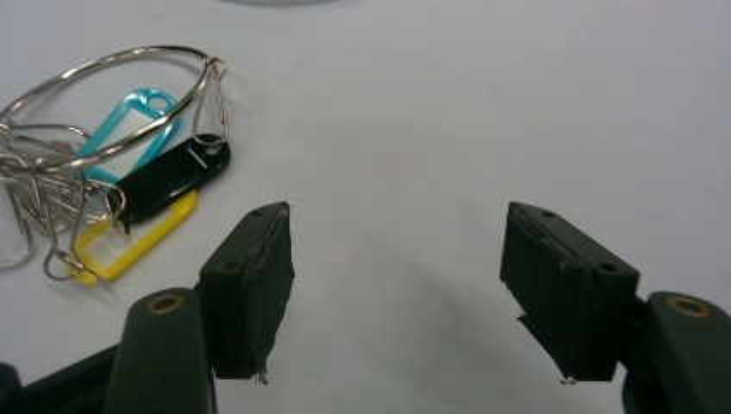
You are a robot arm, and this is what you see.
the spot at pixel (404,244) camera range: 14 centimeters
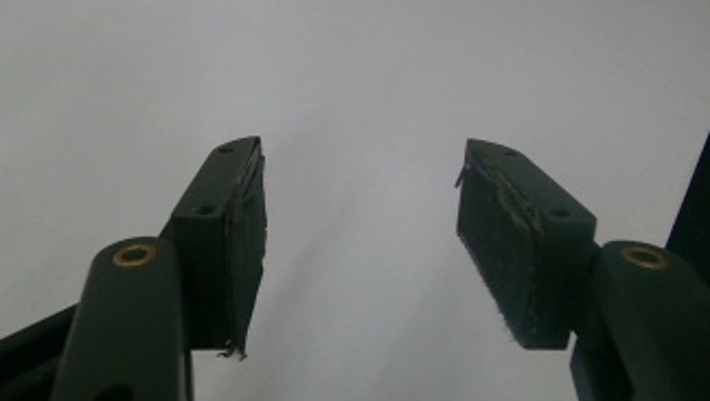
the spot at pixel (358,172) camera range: 18 centimeters
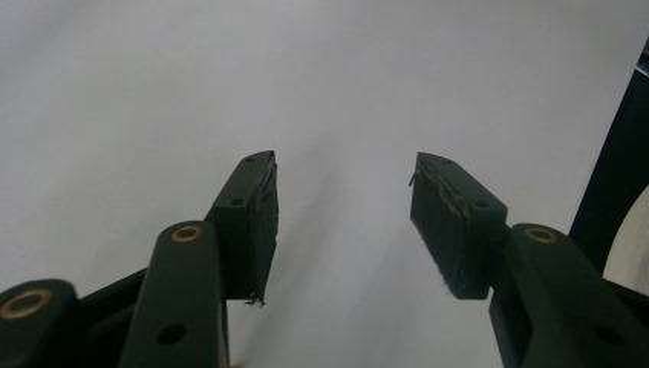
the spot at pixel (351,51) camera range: 18 centimeters
